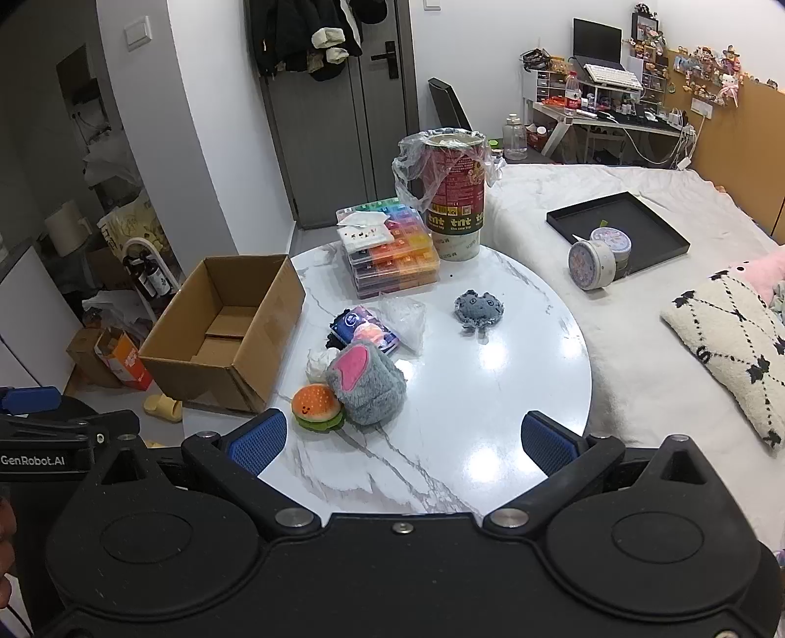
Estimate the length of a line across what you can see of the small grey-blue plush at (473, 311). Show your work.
True size: about 6.6 cm
Opposite edges: (455, 300), (495, 325)
Size in pixels = sqrt((495 - 455)^2 + (325 - 300)^2) = 47 px
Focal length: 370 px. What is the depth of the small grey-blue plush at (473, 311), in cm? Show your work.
Depth = focal length * true size / size in pixels = 370 * 6.6 / 47 = 52.0 cm
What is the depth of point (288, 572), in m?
0.043
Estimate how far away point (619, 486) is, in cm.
7.5
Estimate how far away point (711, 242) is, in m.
1.015
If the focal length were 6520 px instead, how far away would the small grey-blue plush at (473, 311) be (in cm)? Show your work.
Depth = focal length * true size / size in pixels = 6520 * 6.6 / 47 = 915.6 cm
